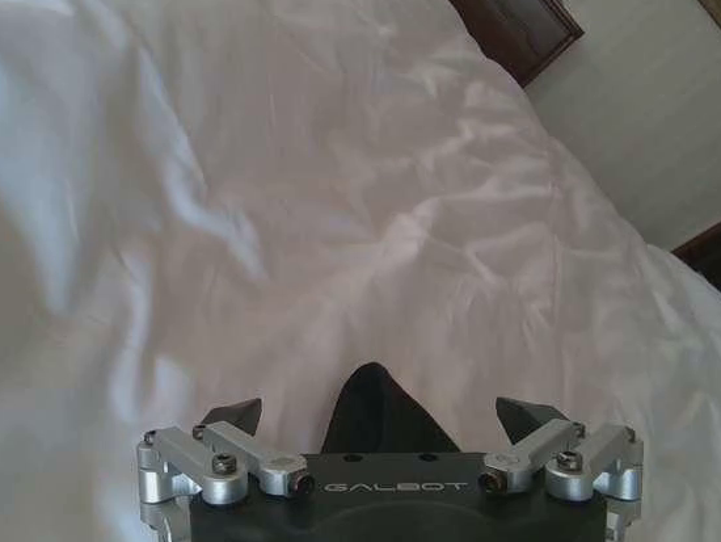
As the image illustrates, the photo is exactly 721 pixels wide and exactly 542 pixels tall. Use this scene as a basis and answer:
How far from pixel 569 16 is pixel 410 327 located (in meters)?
2.877

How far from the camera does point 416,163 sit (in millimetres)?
553

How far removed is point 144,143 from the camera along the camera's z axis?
0.243 metres

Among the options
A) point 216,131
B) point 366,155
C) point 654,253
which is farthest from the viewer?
point 654,253

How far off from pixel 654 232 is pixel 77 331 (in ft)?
12.731

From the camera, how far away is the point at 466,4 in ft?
8.977

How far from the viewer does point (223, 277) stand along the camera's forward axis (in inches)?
10.37

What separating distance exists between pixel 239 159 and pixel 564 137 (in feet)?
11.248

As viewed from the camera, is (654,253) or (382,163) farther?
(654,253)

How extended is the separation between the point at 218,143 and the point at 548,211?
612 mm

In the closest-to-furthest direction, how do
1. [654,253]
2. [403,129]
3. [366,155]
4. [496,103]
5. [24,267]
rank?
[24,267] → [366,155] → [403,129] → [496,103] → [654,253]

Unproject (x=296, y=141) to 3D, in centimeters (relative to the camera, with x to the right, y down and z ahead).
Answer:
(-4.5, -9.3, 37.2)

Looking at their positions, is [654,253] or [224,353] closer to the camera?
[224,353]

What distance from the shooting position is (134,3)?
26.5 cm

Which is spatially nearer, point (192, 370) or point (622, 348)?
point (192, 370)

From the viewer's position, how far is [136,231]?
229mm

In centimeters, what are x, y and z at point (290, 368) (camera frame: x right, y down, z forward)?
(-3.4, 4.8, 25.1)

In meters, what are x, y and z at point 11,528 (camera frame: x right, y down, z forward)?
(-0.101, 0.074, 0.143)

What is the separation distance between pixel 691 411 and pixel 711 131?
10.174 feet

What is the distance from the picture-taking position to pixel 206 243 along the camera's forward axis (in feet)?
0.865

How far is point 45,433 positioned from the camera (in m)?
0.164

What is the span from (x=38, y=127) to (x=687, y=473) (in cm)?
67.9

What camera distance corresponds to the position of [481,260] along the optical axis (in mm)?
504
